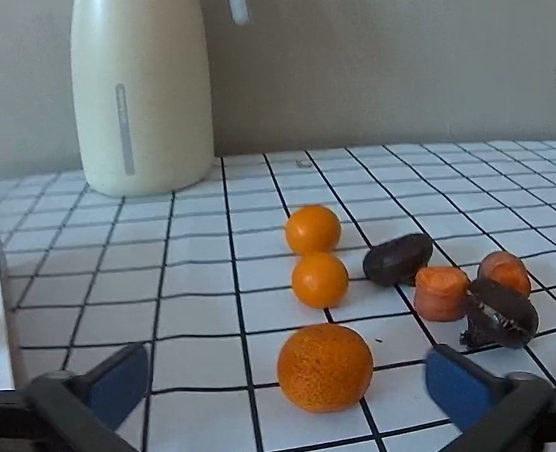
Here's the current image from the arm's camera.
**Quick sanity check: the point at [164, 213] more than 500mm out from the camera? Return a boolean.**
False

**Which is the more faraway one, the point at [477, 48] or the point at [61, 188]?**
point at [477, 48]

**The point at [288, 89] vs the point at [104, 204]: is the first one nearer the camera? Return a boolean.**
False

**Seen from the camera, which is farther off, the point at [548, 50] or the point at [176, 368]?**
point at [548, 50]

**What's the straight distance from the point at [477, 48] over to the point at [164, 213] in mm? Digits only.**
439

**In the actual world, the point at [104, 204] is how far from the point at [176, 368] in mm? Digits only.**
242

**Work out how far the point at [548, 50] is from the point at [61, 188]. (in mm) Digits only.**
642

